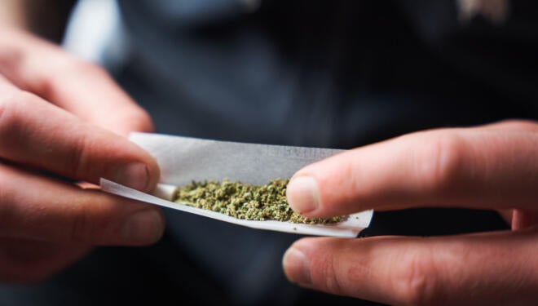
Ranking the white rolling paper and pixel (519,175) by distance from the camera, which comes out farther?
The white rolling paper.
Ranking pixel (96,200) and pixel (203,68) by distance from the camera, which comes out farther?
Pixel (203,68).
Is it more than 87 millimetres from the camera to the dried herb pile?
Yep.
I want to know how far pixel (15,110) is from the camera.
Roughly 174 millimetres.
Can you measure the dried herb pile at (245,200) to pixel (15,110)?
Roughly 81 millimetres.
